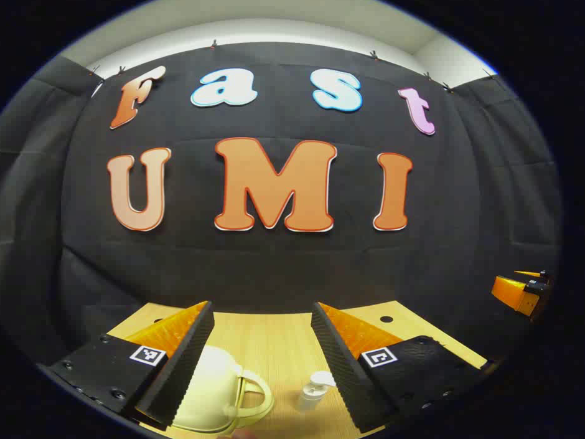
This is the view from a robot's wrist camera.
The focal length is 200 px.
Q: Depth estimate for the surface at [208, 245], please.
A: The depth is 61.7 centimeters.
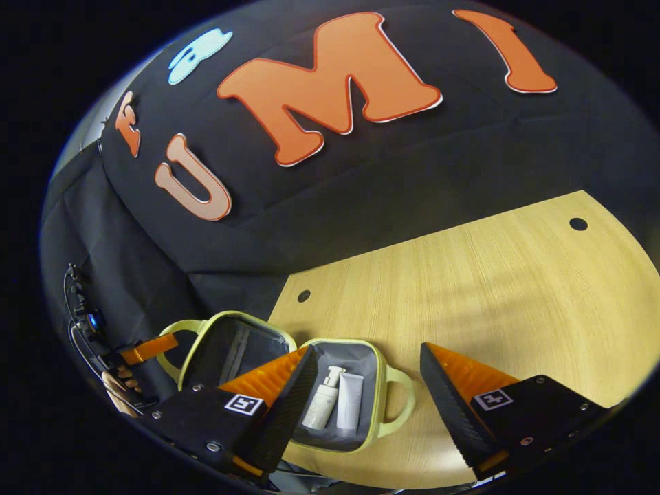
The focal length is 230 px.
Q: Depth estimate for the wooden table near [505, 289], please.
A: The depth is 34.6 centimeters.
